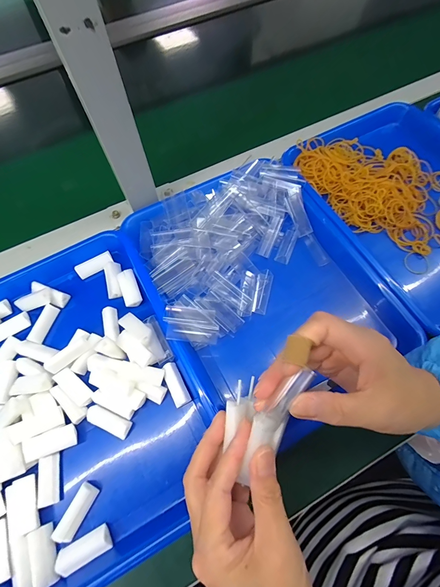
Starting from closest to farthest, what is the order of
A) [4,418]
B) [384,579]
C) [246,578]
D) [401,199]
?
[246,578]
[384,579]
[4,418]
[401,199]

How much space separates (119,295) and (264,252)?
0.631 ft

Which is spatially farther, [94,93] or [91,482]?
[91,482]

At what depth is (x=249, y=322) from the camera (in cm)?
35.6

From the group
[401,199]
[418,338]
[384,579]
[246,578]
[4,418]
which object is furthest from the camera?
[401,199]

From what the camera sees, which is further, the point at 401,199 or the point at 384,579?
the point at 401,199

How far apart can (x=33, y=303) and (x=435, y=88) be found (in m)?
0.915

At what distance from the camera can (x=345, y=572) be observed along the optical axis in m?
0.287

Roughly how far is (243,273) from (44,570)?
1.114ft

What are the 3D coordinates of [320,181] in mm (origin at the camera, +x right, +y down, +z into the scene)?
(141, -157, 409)

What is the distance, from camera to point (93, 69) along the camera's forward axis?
0.813 feet

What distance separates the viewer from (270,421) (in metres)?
0.219

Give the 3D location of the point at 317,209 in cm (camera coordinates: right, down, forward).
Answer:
(12.9, -11.1, 38.6)

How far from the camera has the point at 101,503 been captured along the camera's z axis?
0.286 meters

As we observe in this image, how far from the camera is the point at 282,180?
1.291ft

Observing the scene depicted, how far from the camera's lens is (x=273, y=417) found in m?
0.220

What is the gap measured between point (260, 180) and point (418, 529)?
1.407ft

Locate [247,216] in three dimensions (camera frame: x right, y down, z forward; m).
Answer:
(0.036, -0.102, 0.384)

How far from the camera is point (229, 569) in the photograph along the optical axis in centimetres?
18.3

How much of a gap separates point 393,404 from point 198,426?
0.189m

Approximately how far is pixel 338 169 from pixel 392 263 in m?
0.155

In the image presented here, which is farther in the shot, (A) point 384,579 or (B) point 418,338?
(B) point 418,338

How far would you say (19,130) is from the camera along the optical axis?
1.982 metres
